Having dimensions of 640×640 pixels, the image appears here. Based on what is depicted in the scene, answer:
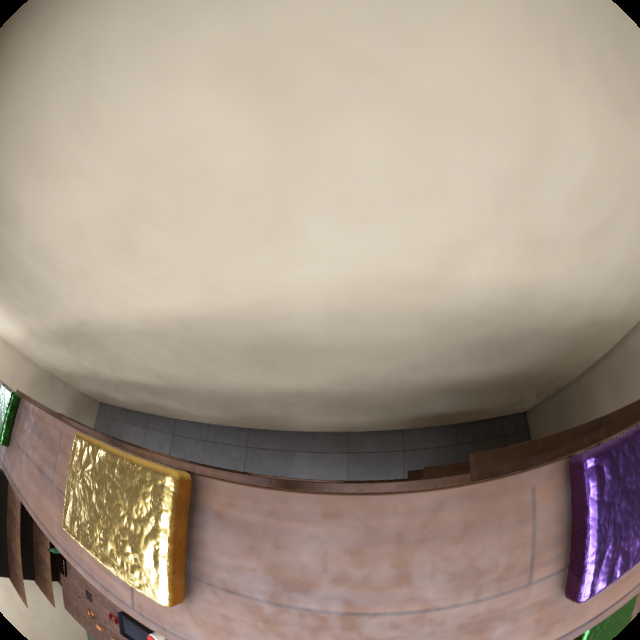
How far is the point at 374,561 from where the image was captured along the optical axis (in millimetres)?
200

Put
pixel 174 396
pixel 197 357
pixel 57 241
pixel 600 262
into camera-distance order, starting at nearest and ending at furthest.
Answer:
pixel 600 262
pixel 57 241
pixel 197 357
pixel 174 396

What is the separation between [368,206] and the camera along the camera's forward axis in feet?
1.47

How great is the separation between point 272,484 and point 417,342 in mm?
712

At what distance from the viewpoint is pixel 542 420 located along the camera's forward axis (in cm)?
159.3

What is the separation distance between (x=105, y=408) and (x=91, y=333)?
3120 millimetres

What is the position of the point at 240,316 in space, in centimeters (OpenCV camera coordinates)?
(-24.1, -1.1, 76.8)

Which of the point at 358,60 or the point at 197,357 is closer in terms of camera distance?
the point at 358,60

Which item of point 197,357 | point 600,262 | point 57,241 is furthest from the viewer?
point 197,357

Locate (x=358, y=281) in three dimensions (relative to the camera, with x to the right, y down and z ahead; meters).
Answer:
(0.093, -0.093, 0.619)

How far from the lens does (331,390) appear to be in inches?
50.14

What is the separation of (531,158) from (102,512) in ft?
3.05

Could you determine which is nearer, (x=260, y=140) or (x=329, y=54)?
(x=329, y=54)

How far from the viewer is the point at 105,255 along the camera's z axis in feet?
1.80

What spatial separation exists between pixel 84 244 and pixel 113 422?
359.2 centimetres

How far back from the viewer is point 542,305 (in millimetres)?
631

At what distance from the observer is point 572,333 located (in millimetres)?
753

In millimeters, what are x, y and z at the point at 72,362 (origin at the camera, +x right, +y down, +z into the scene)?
(-2062, 354, 1460)

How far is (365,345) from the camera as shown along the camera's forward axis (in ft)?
2.88

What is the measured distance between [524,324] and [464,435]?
1720 millimetres

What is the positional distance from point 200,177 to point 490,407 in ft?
7.14

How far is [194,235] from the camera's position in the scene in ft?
1.68
